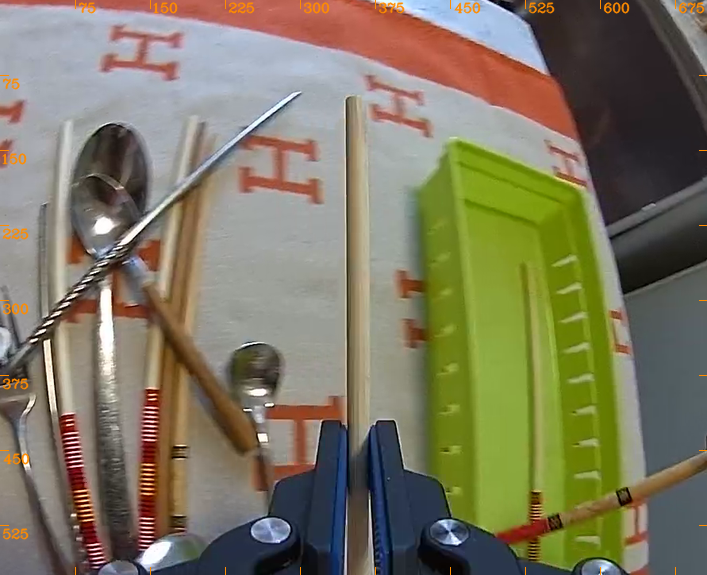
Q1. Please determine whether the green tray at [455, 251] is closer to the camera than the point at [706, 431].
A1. yes

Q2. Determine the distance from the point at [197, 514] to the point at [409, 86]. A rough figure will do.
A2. Estimated: 309 millimetres.

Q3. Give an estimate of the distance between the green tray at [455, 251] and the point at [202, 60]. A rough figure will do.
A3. Estimated: 191 millimetres.

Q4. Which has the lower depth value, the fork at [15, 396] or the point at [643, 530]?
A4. Pretty sure it's the fork at [15, 396].

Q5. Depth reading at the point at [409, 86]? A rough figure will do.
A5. About 338 millimetres from the camera.

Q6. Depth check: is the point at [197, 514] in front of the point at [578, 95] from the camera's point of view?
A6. yes

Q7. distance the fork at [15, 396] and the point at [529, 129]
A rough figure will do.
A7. It's about 412 millimetres.

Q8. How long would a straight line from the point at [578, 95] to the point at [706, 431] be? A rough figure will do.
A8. They're about 596 millimetres apart.

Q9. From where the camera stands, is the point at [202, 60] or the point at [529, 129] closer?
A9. The point at [202, 60] sits closer.

